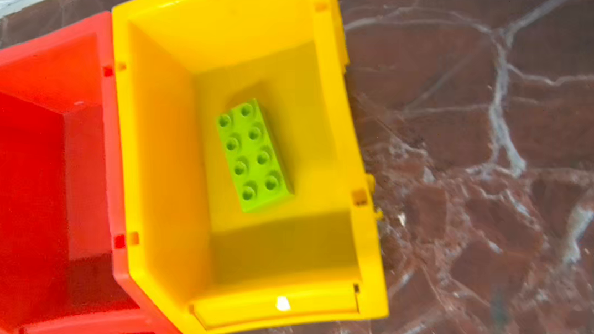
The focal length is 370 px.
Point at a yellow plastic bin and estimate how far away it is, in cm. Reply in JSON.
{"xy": [234, 38], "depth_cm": 24.0}
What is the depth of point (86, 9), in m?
0.320
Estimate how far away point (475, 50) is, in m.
0.233
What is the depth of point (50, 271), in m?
0.270
